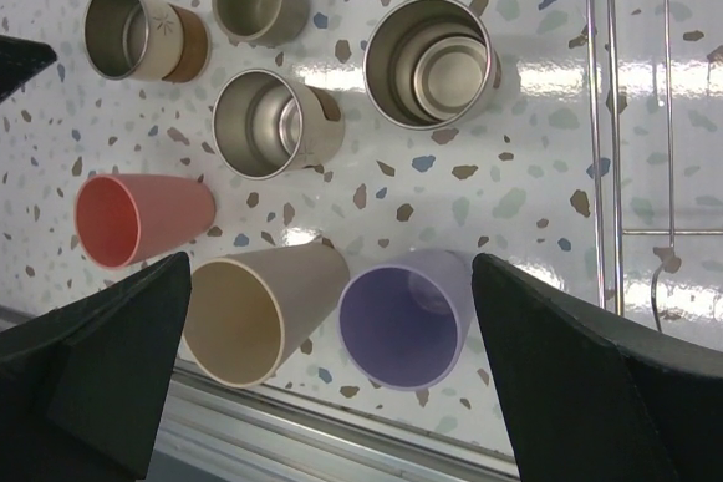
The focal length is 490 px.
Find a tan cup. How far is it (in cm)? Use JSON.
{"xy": [238, 349], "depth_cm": 34.8}
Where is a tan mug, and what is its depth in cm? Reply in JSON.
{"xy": [259, 3], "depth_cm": 41.3}
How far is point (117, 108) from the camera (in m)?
0.52
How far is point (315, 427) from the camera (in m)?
0.45
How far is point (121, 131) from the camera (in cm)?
52.0
